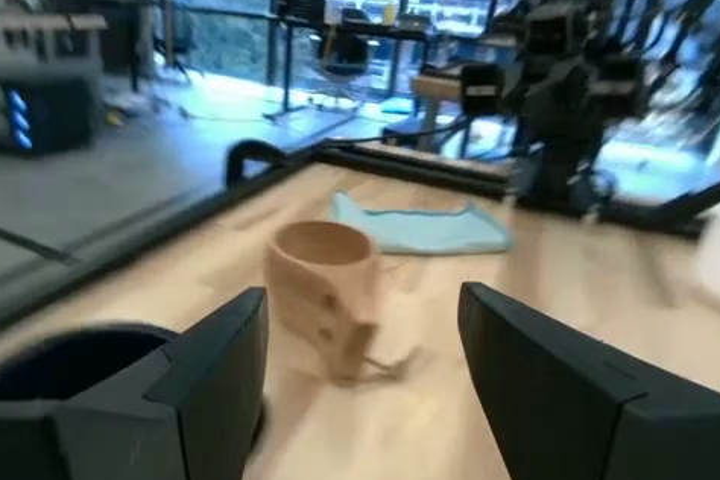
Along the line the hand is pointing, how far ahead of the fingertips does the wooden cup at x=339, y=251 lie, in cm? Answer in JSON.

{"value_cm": 28.7}

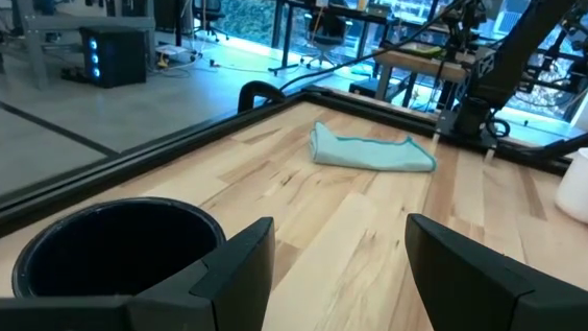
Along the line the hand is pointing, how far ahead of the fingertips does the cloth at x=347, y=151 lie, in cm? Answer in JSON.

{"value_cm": 42.3}

